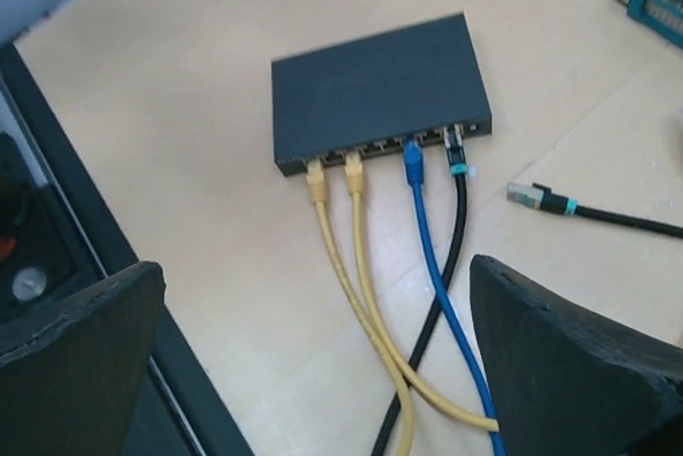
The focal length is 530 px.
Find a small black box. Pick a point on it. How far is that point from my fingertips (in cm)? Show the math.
Where the fingertips would meet: at (314, 271), depth ~ 14.9 cm
Small black box: at (365, 94), depth ~ 39.4 cm
Ahead = object depth - fingertip depth = 39.4 - 14.9 = 24.5 cm
Right of the fingertips ~ 2.9 cm
Down from the fingertips ~ -9.9 cm
Distance = sqrt(ahead**2 + right**2 + down**2) = sqrt(24.5**2 + 2.9**2 + (-9.9)**2) = 26.6 cm
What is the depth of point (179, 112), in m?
0.471
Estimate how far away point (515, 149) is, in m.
0.368
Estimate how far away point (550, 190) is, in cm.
33.8
